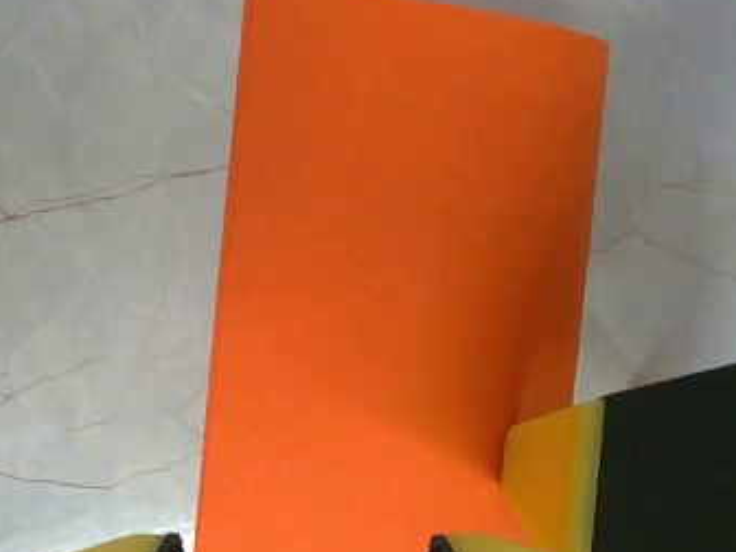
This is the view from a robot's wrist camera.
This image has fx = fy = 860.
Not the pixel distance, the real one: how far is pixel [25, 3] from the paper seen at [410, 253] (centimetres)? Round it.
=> 9
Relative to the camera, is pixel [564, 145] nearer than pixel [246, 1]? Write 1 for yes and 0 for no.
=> 0
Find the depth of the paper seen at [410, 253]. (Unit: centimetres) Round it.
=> 18
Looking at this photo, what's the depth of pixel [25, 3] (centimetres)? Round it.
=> 13
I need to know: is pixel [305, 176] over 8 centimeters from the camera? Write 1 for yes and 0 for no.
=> 1
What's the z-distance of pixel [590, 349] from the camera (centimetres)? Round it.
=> 24
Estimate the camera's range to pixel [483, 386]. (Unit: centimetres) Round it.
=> 20
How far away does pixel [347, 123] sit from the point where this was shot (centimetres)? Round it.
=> 17
